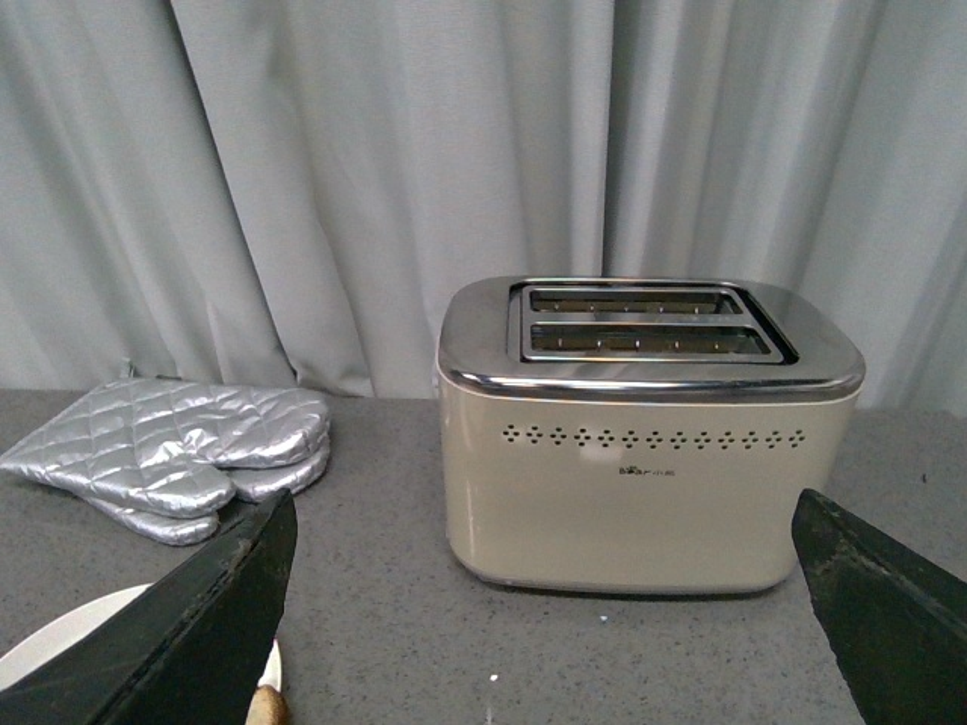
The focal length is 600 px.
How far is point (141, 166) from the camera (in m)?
0.52
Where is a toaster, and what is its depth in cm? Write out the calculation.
Pixel: (639, 426)
Opposite edges: (442, 432), (841, 438)
Size in pixels = sqrt((841 - 442)^2 + (438 - 432)^2) = 399 px
Real size ≈ 22.9 cm
Depth = focal length * real size / size in pixels = 600 * 22.9 / 399 = 34.4 cm
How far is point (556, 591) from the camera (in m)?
0.42
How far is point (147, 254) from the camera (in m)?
0.56
